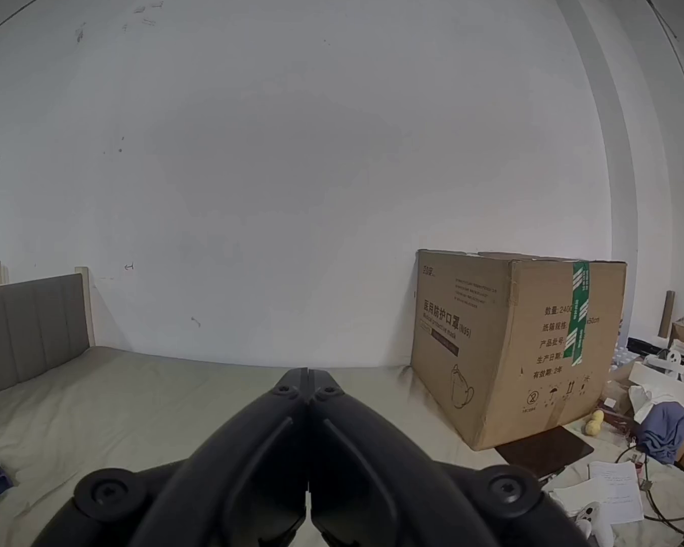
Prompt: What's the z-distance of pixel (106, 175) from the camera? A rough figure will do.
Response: around 98 centimeters

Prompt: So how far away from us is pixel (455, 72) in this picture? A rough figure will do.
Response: around 111 centimeters

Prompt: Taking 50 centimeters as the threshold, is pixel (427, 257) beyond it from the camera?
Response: yes

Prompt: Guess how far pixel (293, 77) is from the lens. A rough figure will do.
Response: around 104 centimeters

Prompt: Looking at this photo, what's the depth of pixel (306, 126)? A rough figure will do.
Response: around 107 centimeters

